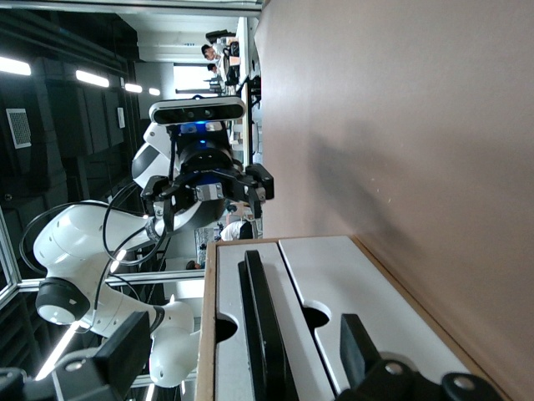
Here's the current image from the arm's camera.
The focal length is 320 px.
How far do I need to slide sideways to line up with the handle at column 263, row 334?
right by 0.7 cm
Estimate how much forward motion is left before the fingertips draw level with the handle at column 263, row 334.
approximately 4.5 cm
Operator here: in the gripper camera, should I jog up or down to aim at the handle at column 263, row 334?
down
